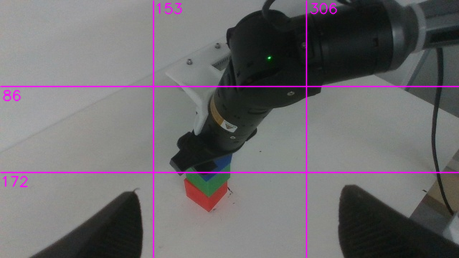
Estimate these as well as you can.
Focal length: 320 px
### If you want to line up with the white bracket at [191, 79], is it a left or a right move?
left

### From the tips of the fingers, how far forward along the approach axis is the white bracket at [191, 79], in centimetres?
24.9

